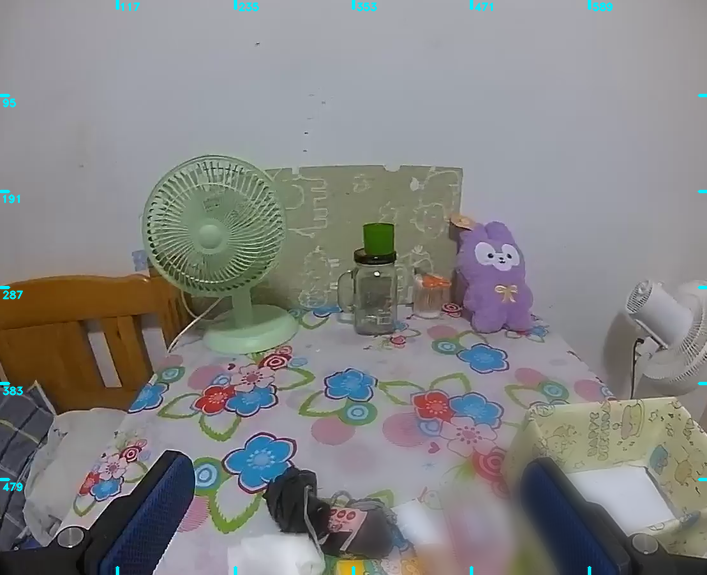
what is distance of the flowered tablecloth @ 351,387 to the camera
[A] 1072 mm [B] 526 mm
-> [B] 526 mm
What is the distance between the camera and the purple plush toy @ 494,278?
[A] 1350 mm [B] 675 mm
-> [B] 675 mm
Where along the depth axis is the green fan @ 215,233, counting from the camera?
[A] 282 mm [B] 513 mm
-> [B] 513 mm
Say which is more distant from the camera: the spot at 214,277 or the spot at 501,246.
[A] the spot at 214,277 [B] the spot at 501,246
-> [B] the spot at 501,246
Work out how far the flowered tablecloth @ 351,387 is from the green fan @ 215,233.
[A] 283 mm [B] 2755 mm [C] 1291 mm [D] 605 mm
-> [A] 283 mm
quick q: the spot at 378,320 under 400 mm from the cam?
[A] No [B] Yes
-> [A] No
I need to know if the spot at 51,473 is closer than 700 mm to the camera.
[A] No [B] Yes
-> [B] Yes
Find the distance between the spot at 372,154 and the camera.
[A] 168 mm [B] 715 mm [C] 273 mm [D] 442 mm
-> [B] 715 mm
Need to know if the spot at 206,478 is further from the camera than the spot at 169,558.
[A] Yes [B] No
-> [A] Yes
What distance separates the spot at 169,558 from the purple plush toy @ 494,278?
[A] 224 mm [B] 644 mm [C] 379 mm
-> [B] 644 mm
